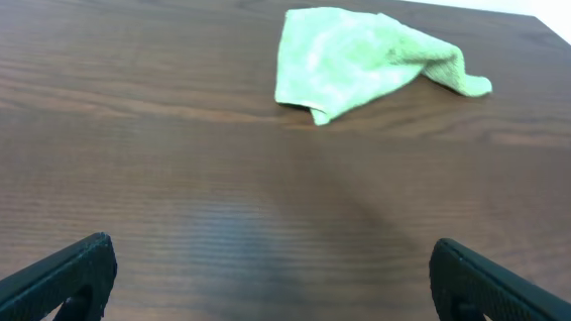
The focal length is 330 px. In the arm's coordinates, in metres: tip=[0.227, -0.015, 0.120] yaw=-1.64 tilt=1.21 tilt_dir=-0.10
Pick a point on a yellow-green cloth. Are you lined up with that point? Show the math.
Yellow-green cloth: pixel (363, 58)
Spot straight below the gripper: below the picture
Gap right in the picture ~ 0.104 m
Gap up in the picture ~ 0.261 m
Picture right, in the arm's axes = (cos(yaw), sin(yaw)) = (cos(-1.64), sin(-1.64)) = (-0.069, -0.998)
Picture up, in the arm's axes = (-sin(yaw), cos(yaw)) = (0.998, -0.069)
Move = gap right * picture right + gap up * picture up = 0.104 * (-0.069, -0.998) + 0.261 * (0.998, -0.069) = (0.253, -0.122) m
Goal = tip + move = (0.227, -0.015) + (0.253, -0.122) = (0.480, -0.137) m
Length of the move = sqrt(0.253**2 + (-0.122)**2) = 0.281 m
Lined up (within 0.02 m)? 0.281 >= 0.02, so no
